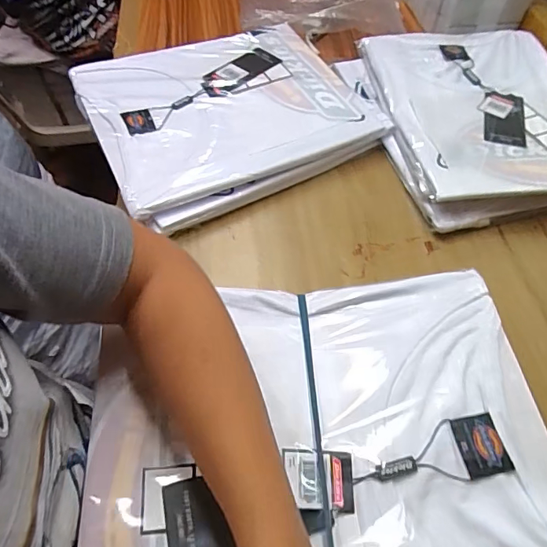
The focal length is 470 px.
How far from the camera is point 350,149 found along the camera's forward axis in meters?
0.570

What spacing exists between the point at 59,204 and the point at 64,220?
1.1 cm

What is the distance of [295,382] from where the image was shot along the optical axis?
37.8 cm

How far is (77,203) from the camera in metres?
0.266

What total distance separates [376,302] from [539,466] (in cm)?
15.9

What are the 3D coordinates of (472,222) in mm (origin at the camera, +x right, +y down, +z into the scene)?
(227, -60, 536)

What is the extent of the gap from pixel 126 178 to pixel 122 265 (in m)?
0.260

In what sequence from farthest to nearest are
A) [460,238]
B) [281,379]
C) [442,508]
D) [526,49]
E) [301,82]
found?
[526,49] > [301,82] > [460,238] > [281,379] > [442,508]

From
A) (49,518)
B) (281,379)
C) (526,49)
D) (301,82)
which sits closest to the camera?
(49,518)

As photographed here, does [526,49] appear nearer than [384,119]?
No

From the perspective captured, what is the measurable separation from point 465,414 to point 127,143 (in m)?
0.438

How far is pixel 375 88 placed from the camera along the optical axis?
2.153 feet

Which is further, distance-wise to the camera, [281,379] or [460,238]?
[460,238]

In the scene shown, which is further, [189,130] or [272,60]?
[272,60]

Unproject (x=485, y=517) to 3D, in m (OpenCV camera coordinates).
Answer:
(0.138, 0.158, 0.321)

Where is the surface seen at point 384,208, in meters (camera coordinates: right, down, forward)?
(0.130, -0.077, 0.547)

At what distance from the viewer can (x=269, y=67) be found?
627 mm

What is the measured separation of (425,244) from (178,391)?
0.356m

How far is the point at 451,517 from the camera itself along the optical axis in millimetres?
324

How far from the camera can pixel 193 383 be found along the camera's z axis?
0.277 m

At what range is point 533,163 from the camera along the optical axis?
21.61 inches

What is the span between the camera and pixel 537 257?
52.8 centimetres

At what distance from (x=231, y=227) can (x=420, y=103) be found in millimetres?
310
